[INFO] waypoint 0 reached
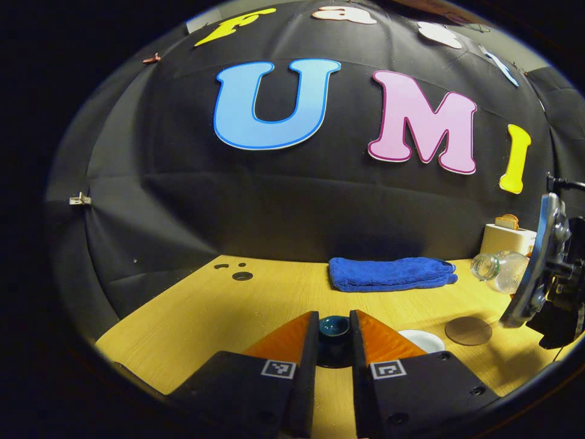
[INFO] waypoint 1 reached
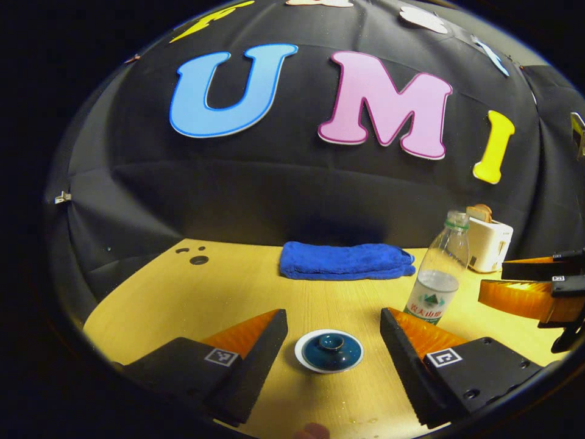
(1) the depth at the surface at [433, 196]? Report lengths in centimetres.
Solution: Around 45.2 cm.
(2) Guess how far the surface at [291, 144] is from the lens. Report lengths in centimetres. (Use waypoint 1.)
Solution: Somewhere near 42.5 cm.
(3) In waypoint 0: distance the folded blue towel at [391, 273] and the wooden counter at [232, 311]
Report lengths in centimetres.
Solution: My estimate is 39.6 cm.
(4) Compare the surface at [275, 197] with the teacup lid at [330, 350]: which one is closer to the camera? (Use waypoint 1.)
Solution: The teacup lid at [330, 350] is closest.
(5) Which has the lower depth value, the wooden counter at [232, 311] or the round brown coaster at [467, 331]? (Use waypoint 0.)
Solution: Going with the round brown coaster.
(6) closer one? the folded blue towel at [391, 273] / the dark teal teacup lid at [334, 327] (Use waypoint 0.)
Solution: Should be the dark teal teacup lid.
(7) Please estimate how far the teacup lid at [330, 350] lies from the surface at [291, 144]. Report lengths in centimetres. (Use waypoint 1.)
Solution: About 44.3 cm, straight-line.
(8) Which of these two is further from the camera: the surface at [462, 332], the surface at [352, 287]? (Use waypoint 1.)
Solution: That's the surface at [352, 287].
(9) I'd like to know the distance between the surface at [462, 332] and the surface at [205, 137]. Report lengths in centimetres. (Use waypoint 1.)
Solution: I get 69.2 cm.
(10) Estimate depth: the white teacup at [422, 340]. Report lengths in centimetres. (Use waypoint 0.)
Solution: Its depth is about 17.7 cm.
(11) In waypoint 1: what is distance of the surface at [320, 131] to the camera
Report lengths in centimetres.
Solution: Estimated at 40.6 cm.
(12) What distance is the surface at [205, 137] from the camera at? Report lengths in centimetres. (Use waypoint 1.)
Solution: 39.7 cm or so.
